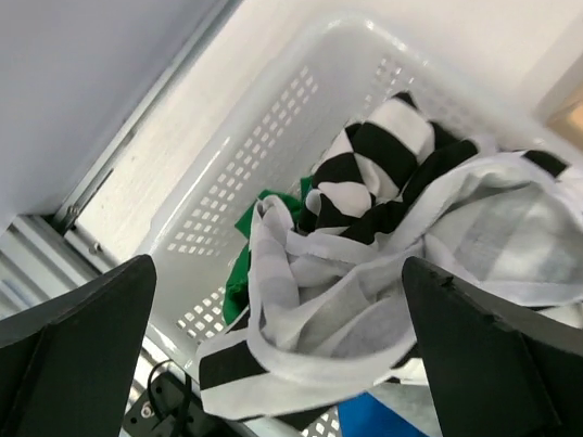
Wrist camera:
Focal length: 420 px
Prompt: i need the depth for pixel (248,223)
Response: 35.3 cm

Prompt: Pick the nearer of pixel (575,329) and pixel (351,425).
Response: Pixel (575,329)

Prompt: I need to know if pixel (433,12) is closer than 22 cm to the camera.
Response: No

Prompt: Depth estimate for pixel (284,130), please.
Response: 32.5 cm

